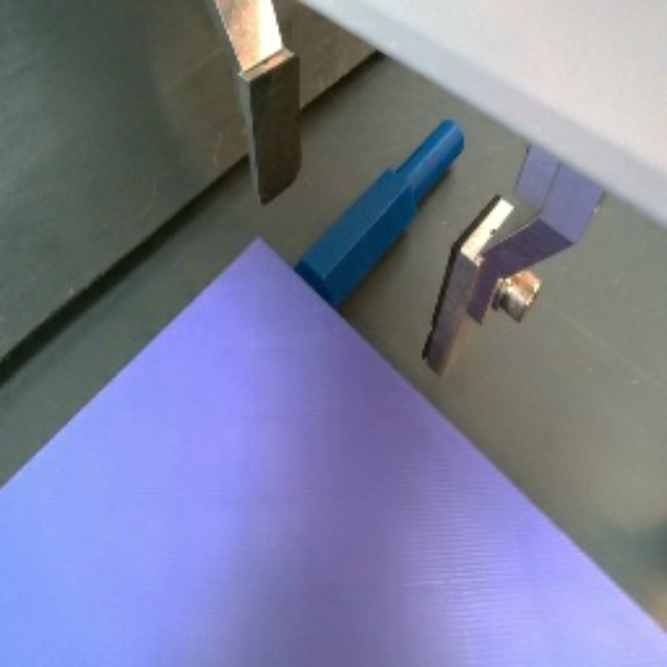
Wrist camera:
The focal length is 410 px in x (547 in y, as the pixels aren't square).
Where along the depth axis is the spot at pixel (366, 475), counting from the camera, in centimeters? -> 8.4 cm.
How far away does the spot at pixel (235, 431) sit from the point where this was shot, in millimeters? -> 88 mm.
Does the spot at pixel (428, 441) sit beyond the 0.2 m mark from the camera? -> No.
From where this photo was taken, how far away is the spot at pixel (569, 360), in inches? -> 6.2 in.
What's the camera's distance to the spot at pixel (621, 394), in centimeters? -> 15.1 cm.
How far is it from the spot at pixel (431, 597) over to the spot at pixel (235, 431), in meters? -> 0.046 m.
